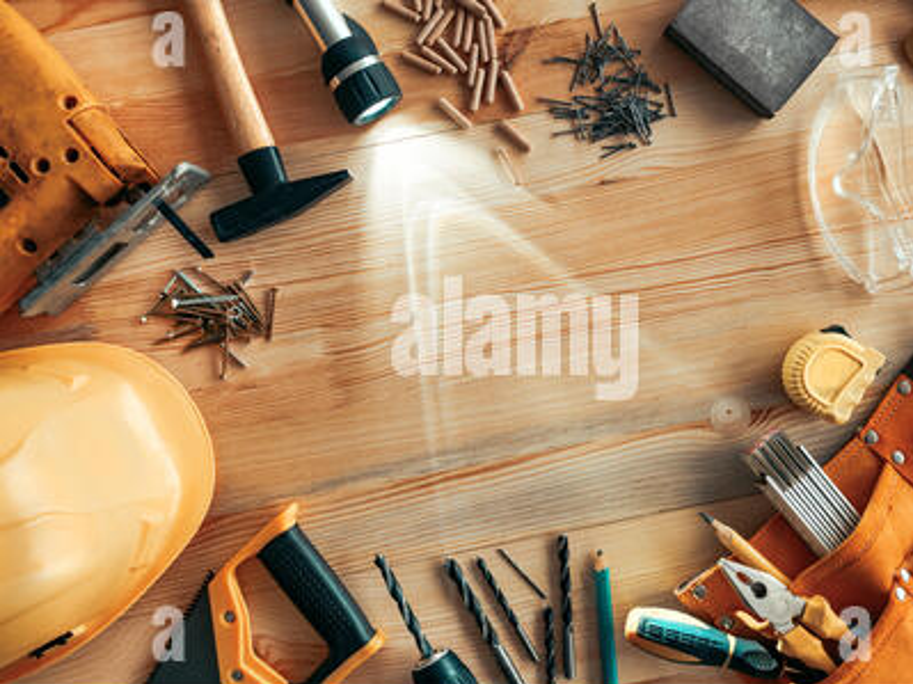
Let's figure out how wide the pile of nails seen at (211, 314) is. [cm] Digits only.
9.6

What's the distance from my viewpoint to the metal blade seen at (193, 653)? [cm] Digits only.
77.7

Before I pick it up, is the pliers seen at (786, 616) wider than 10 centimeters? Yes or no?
No.

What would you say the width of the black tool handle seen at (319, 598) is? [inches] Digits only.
1.5

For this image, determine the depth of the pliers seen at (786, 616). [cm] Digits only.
73.8

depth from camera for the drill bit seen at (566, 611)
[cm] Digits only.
79.1

